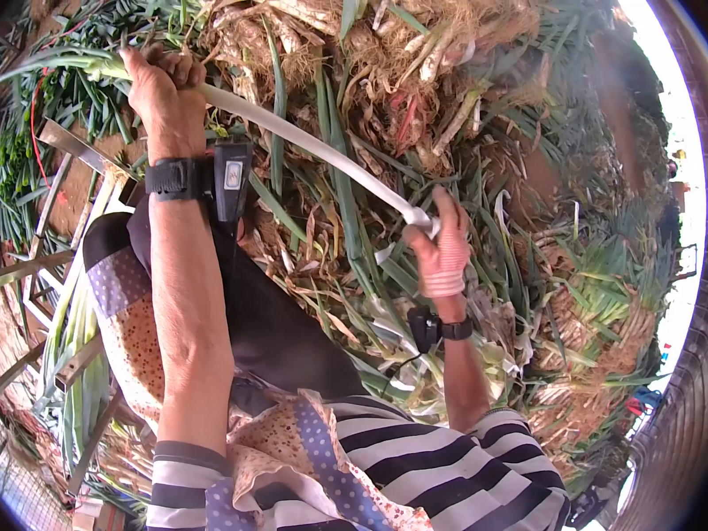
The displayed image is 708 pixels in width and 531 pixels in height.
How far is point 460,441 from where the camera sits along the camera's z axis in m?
0.204

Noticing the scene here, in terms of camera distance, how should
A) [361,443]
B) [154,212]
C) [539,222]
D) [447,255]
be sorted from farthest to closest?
1. [539,222]
2. [447,255]
3. [361,443]
4. [154,212]

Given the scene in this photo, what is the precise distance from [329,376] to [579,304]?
0.977m

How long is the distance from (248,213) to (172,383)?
499mm

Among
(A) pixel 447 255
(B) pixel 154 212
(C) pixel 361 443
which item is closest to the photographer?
(B) pixel 154 212

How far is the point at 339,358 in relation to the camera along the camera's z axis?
35.4 centimetres

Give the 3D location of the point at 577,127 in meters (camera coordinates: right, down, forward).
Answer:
(1.018, -0.608, 0.791)

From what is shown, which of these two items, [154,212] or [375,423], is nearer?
[154,212]

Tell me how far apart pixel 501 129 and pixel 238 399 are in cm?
112.5

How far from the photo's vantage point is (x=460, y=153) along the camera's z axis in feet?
2.569

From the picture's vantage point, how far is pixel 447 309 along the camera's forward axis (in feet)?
1.174

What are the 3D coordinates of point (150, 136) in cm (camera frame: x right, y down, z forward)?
(-16.5, -10.5, 15.7)

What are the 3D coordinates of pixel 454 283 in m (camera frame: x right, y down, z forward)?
(0.136, 0.024, 0.350)

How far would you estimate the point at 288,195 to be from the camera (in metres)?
0.672

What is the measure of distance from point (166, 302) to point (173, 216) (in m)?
0.075

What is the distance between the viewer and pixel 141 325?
238 mm

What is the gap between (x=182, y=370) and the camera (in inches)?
7.66

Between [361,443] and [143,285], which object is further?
[143,285]

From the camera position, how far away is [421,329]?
1.213 ft

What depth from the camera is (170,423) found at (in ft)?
0.502

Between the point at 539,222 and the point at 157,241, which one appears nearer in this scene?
the point at 157,241

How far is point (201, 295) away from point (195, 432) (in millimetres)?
120

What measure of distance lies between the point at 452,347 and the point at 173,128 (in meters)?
0.420
